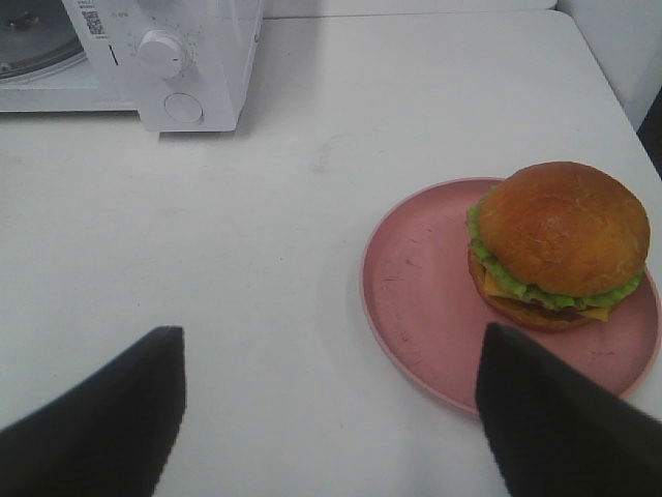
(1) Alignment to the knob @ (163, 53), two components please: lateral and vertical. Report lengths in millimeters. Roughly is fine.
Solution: Left 132 millimeters; up 54 millimeters.
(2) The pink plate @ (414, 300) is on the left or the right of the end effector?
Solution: Right.
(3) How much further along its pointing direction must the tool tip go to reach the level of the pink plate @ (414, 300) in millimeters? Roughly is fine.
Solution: 247 millimeters.
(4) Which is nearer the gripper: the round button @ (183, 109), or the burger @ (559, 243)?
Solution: The burger.
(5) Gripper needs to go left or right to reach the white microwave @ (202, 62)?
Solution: Left.
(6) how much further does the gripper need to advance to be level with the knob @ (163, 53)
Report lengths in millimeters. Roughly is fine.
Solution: 359 millimeters.
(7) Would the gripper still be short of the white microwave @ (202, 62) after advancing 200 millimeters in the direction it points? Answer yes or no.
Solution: Yes.
